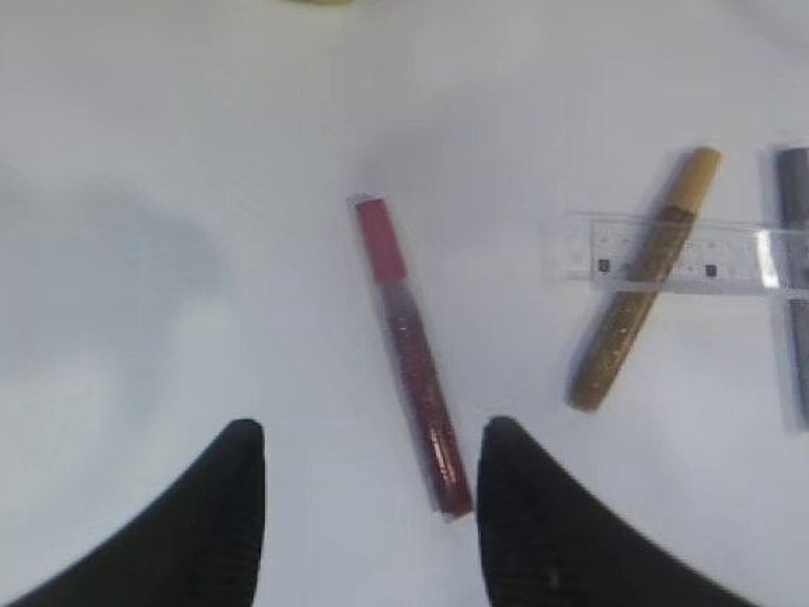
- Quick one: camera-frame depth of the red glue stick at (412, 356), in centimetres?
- 26.7 centimetres
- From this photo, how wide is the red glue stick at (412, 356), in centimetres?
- 1.6 centimetres
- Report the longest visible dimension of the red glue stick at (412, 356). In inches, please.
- 5.1 inches
